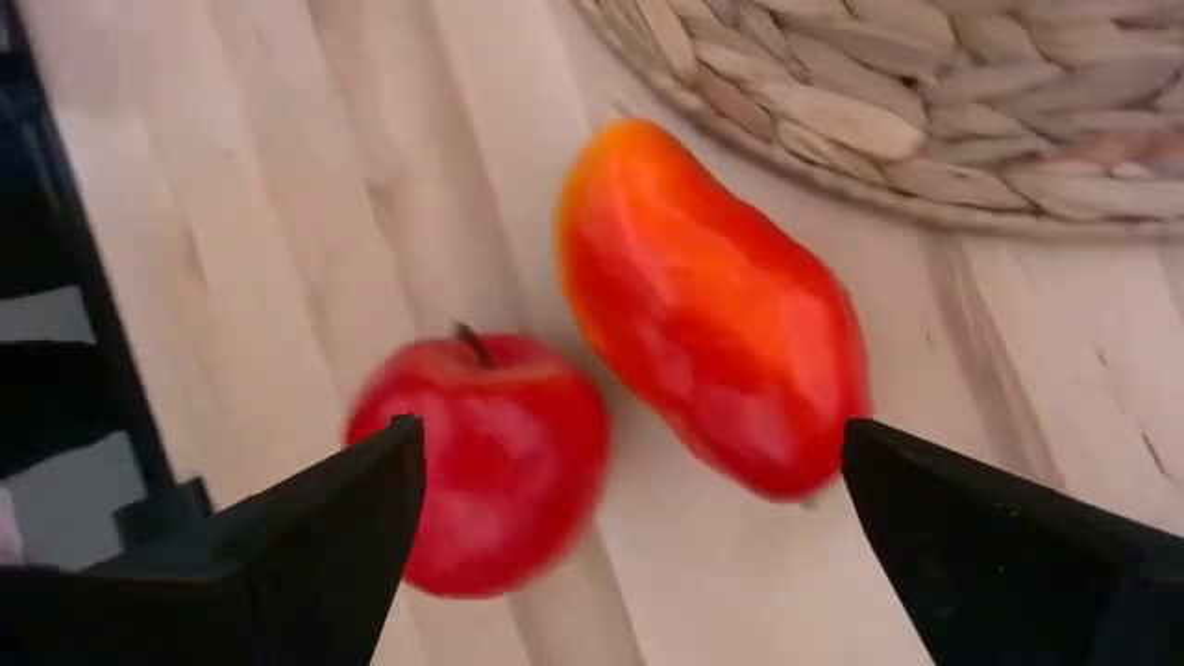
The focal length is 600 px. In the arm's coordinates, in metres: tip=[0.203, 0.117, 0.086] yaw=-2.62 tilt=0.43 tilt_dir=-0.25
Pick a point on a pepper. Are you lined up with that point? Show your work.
Pepper: pixel (713, 311)
Spot straight below the gripper: (690, 394)
Gap right in the image ≈ 0.006 m
Gap up in the image ≈ 0.022 m
Image right, in the arm's axes = (cos(yaw), sin(yaw)) = (cos(-2.62), sin(-2.62)) = (-0.867, -0.498)
Image up, in the arm's axes = (-sin(yaw), cos(yaw)) = (0.498, -0.867)
Move = gap right × image right + gap up × image up = 0.006 × (-0.867, -0.498) + 0.022 × (0.498, -0.867) = (0.006, -0.022) m
Target = tip + move = (0.203, 0.117) + (0.006, -0.022) = (0.209, 0.095) m
Length of the move = √(0.006² + (-0.022)²) = 0.023 m
Lined up (within 0.02 m)? 0.023 ≥ 0.02, so no
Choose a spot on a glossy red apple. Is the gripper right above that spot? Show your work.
Glossy red apple: pixel (507, 404)
Spot straight below the gripper: (690, 394)
Gap right in the image ≈ -0.048 m
Gap up in the image ≈ -0.003 m
Image right, in the arm's axes = (cos(yaw), sin(yaw)) = (cos(-2.62), sin(-2.62)) = (-0.867, -0.498)
Image up, in the arm's axes = (-sin(yaw), cos(yaw)) = (0.498, -0.867)
Move = gap right × image right + gap up × image up = -0.048 × (-0.867, -0.498) + (-0.003) × (0.498, -0.867) = (0.040, 0.027) m
Target = tip + move = (0.203, 0.117) + (0.040, 0.027) = (0.243, 0.144) m
Length of the move = √(0.040² + 0.027²) = 0.048 m
Lined up (within 0.02 m)? 0.048 ≥ 0.02, so no
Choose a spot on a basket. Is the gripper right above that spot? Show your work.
Basket: pixel (981, 113)
Spot straight below the gripper: (690, 394)
Gap right in the image ≈ 0.074 m
Gap up in the image ≈ 0.076 m
Image right, in the arm's axes = (cos(yaw), sin(yaw)) = (cos(-2.62), sin(-2.62)) = (-0.867, -0.498)
Image up, in the arm's axes = (-sin(yaw), cos(yaw)) = (0.498, -0.867)
Move = gap right × image right + gap up × image up = 0.074 × (-0.867, -0.498) + 0.076 × (0.498, -0.867) = (-0.026, -0.103) m
Target = tip + move = (0.203, 0.117) + (-0.026, -0.103) = (0.177, 0.014) m
Length of the move = √((-0.026)² + (-0.103)²) = 0.106 m
Lined up (within 0.02 m)? 0.106 ≥ 0.02, so no
